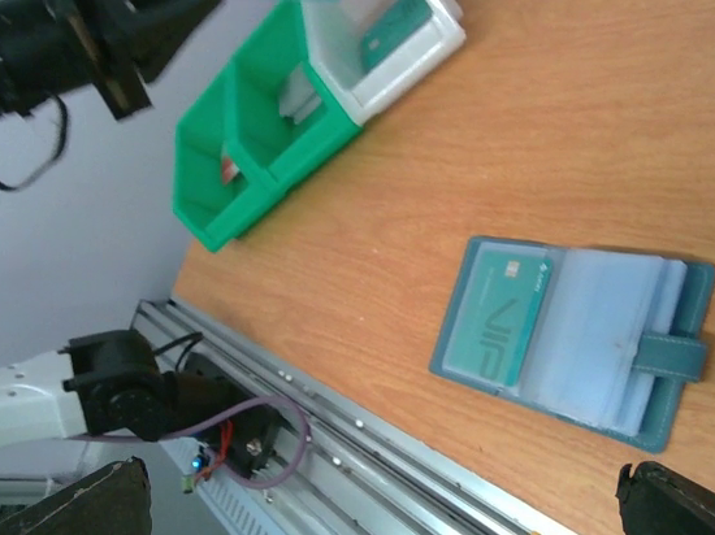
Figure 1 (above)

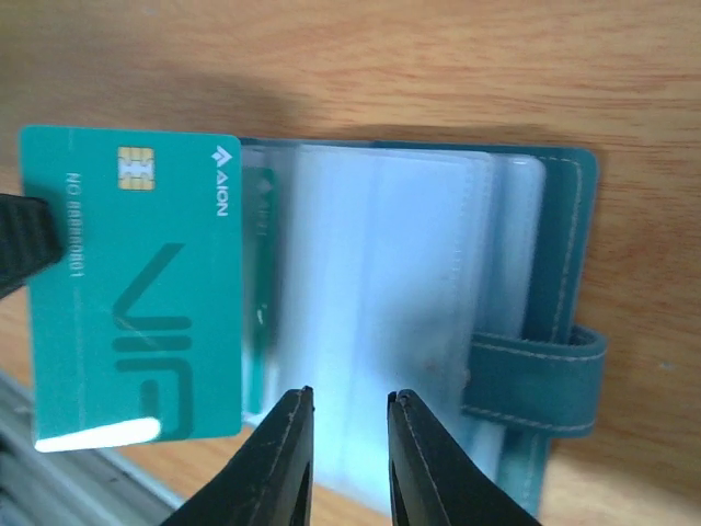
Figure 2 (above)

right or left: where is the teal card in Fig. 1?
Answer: right
